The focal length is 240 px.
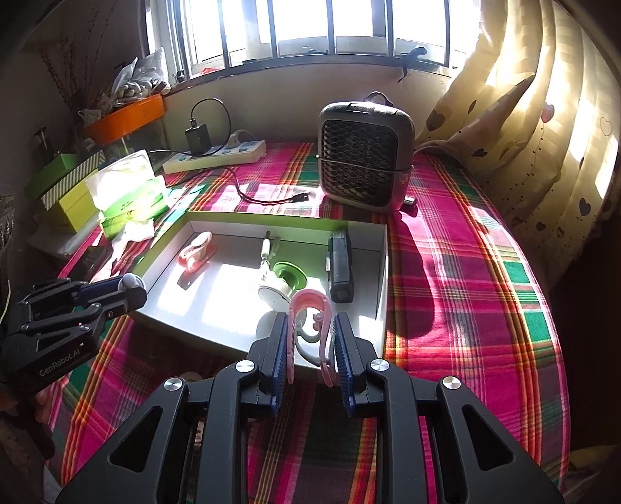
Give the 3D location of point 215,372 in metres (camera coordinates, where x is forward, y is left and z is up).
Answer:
(0.167, 0.075, -0.091)

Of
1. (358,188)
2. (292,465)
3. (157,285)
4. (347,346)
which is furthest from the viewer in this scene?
(358,188)

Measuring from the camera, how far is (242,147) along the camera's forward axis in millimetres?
451

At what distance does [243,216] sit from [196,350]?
0.494 feet

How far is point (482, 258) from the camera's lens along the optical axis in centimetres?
23.1

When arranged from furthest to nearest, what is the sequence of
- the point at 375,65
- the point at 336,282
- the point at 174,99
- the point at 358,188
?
the point at 174,99, the point at 375,65, the point at 358,188, the point at 336,282

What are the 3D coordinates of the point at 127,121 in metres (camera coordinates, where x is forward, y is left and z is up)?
(0.409, 0.476, 0.364)

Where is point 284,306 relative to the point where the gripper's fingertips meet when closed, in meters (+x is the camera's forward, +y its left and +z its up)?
(0.060, 0.020, -0.001)

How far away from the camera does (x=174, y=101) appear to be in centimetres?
52.5

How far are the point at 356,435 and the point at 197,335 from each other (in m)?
0.13

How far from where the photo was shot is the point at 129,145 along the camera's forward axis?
1.539ft

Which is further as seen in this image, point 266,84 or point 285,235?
point 266,84

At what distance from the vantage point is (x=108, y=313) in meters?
0.12

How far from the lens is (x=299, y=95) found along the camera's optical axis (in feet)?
1.60

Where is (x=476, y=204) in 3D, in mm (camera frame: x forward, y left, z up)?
(310, -273, 90)

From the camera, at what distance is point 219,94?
1.666 ft

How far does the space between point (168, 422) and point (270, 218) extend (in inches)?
8.73

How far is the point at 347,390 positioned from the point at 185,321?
181 mm

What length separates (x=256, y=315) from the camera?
0.20m

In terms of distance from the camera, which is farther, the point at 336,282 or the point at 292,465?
the point at 336,282

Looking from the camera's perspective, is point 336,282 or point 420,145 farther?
point 420,145

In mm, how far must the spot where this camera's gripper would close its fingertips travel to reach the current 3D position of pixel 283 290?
60

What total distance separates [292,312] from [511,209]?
2.187 feet

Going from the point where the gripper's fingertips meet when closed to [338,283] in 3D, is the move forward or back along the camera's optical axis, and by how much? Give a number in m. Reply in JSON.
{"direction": "forward", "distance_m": 0.060}

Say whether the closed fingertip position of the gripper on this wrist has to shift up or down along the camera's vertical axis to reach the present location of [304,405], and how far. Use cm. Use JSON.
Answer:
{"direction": "down", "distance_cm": 6.8}

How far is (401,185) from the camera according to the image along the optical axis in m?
0.25

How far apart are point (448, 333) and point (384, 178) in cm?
17.6
